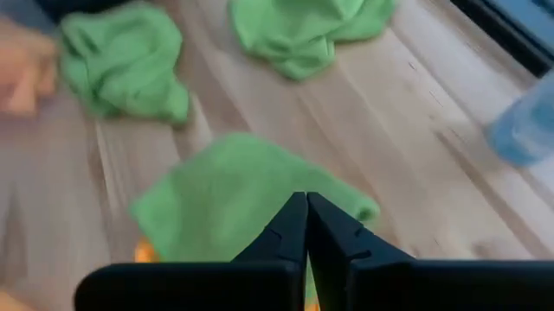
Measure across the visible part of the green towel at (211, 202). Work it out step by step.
True size ≈ 17.9 cm
Opposite edges: (138, 224), (323, 170)
Size in pixels = √((323 - 138)² + (224 - 170)²) = 193 px
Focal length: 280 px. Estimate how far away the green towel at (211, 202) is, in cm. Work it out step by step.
Depth = focal length × true size / size in pixels = 280 × 17.9 / 193 = 26.0 cm
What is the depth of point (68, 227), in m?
0.303
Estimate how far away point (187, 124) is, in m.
0.341
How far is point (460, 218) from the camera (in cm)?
26.8
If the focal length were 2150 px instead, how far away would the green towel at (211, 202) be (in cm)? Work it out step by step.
Depth = focal length × true size / size in pixels = 2150 × 17.9 / 193 = 199.4 cm
